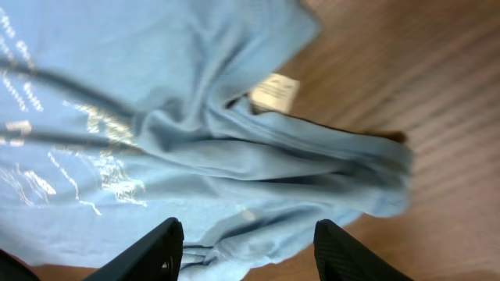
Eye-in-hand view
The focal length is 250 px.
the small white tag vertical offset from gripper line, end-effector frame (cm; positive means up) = +3.1
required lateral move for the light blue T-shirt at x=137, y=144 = left
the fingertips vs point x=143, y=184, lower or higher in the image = lower
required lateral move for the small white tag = right
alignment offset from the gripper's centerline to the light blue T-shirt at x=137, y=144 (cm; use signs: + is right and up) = (-9.4, -2.2)
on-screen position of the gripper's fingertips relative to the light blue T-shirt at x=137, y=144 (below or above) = below
